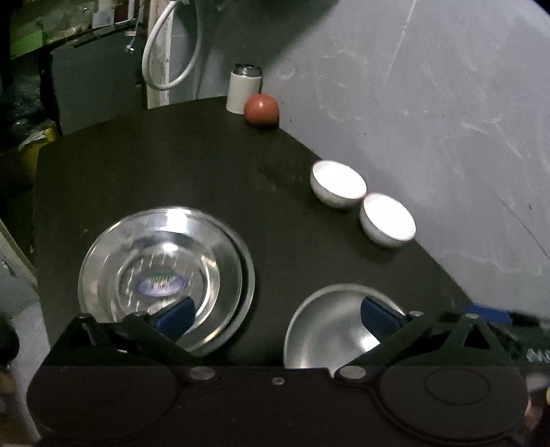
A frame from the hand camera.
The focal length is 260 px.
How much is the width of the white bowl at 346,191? 0.082 meters
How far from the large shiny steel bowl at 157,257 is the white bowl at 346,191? 0.271 meters
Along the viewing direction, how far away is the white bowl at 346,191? 0.366 meters
